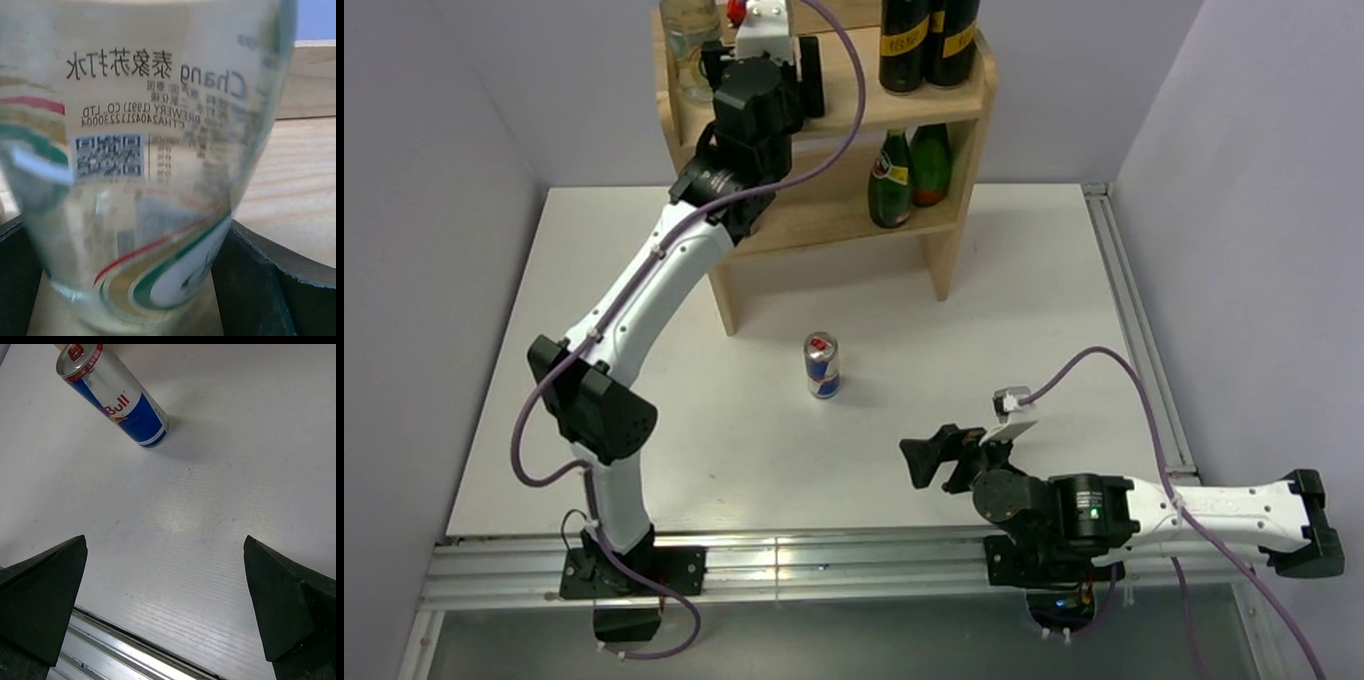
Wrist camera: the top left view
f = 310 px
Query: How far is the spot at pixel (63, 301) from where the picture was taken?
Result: The image puts the spot at pixel (63, 301) at a depth of 13 centimeters.
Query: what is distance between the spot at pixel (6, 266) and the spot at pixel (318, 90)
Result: The spot at pixel (318, 90) lies at a distance from the spot at pixel (6, 266) of about 22 centimeters.
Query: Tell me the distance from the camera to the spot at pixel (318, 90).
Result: The spot at pixel (318, 90) lies at roughly 23 centimeters from the camera.
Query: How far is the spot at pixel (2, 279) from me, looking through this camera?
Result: The z-distance from the camera to the spot at pixel (2, 279) is 9 centimeters.
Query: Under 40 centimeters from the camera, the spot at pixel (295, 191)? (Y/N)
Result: Y
